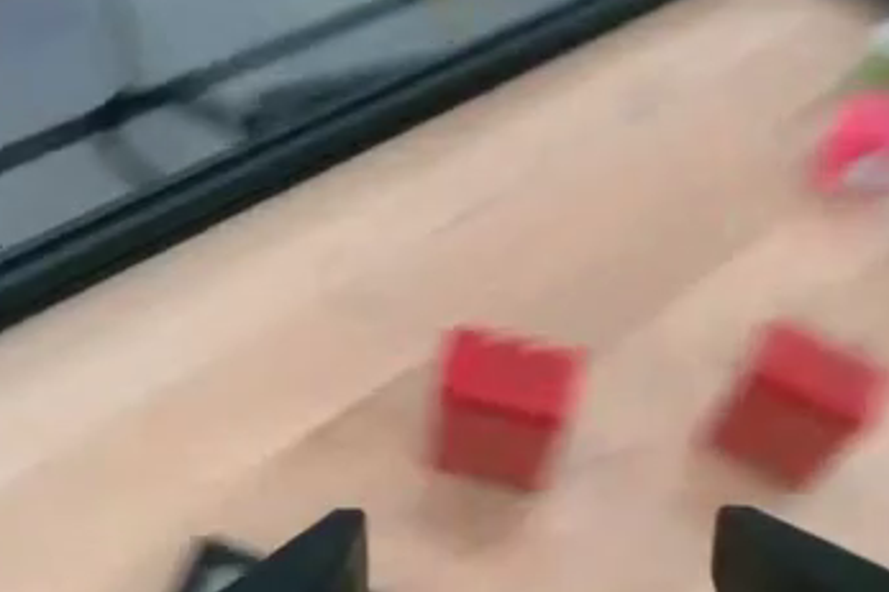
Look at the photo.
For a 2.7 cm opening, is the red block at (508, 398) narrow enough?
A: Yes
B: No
B: No
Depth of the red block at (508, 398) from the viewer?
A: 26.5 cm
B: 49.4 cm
A: 26.5 cm
